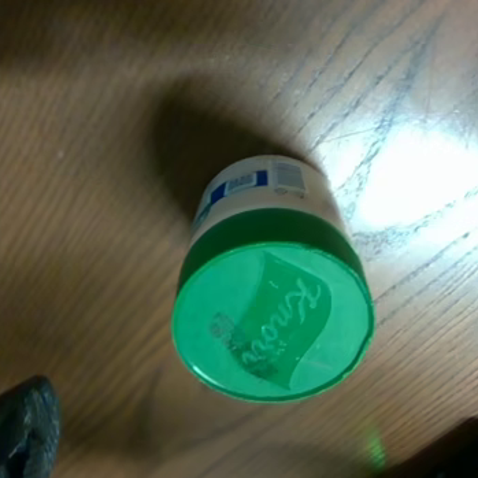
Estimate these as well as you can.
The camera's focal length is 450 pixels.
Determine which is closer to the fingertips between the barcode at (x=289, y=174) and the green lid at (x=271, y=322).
green lid
